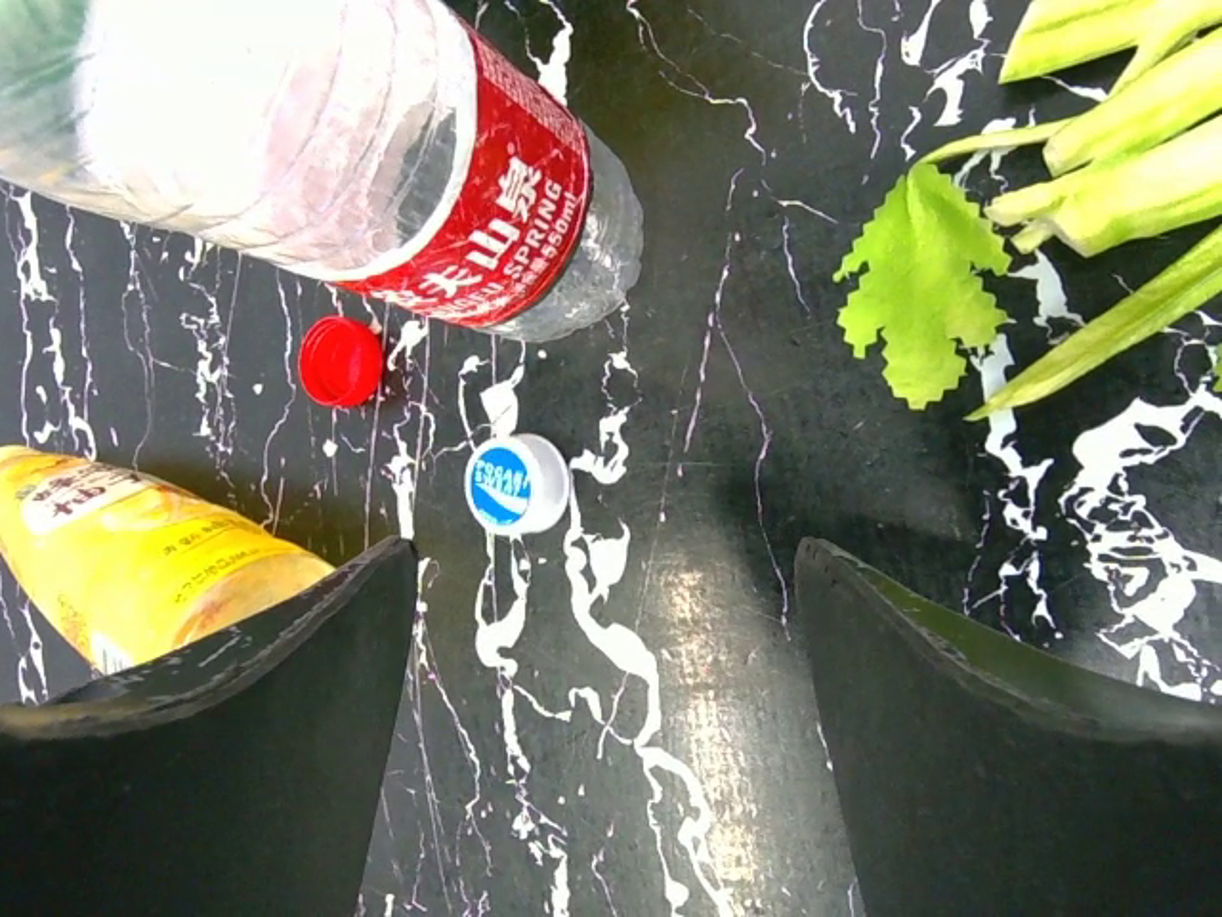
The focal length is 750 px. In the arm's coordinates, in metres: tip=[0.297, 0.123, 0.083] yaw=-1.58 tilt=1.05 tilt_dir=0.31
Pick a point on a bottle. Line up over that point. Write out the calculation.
Bottle: pixel (138, 568)
Where the gripper would land: (733, 555)
Error right in the picture ≈ -0.172 m
Error up in the picture ≈ -0.004 m
Picture right, in the arm's axes = (cos(yaw), sin(yaw)) = (cos(-1.58), sin(-1.58)) = (-0.009, -1.000)
Picture up, in the arm's axes = (-sin(yaw), cos(yaw)) = (1.000, -0.009)
Move = error right × picture right + error up × picture up = -0.172 × (-0.009, -1.000) + (-0.004) × (1.000, -0.009) = (-0.002, 0.172) m
Target = tip + move = (0.297, 0.123) + (-0.002, 0.172) = (0.295, 0.295) m
Length of the move = √((-0.002)² + 0.172²) = 0.172 m
Lined up before moving (within 0.02 m)? 0.172 ≥ 0.02, so no
